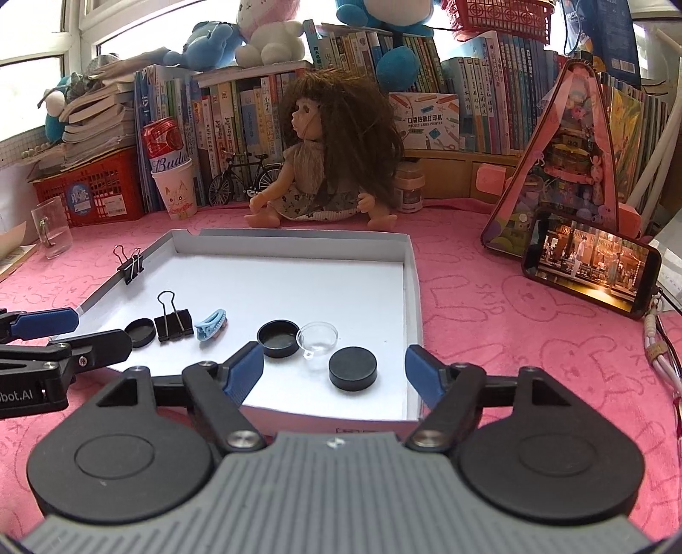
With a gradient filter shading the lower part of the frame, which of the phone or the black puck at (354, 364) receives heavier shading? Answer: the black puck
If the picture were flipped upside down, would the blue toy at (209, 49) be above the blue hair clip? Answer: no
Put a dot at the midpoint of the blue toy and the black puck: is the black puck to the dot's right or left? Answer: right
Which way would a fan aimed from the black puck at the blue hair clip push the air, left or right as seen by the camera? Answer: left
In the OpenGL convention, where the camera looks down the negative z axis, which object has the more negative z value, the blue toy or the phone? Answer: the blue toy
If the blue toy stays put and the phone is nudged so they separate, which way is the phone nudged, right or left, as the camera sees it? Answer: right
